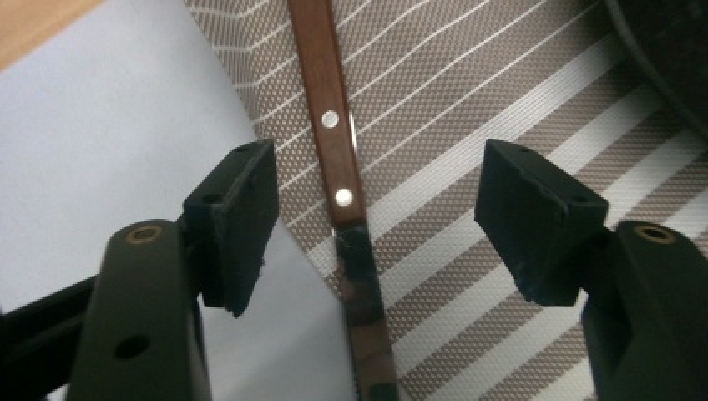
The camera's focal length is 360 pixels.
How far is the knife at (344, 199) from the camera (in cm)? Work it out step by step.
True span ≈ 1.3 cm
Edges: (327, 203), (363, 196)
Span in the image = √((363 − 327)² + (203 − 196)²) = 37 px
Depth = focal length × true span / span in the image = 360 × 1.3 / 37 = 12.6 cm
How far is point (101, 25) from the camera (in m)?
0.14
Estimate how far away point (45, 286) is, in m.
0.13
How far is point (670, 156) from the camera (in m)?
0.13
